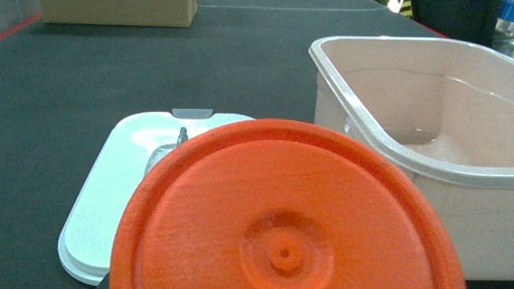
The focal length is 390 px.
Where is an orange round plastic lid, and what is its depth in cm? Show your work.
Pixel: (278, 251)
Edge pixels: (114, 248), (452, 248)
Span in pixels = 452 - 114 = 338 px
Physical span ≈ 5.6 cm
Depth = focal length × physical span / span in pixels = 390 × 5.6 / 338 = 6.5 cm
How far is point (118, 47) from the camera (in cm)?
98.0
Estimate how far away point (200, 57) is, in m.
0.93
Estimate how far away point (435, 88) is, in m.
0.53
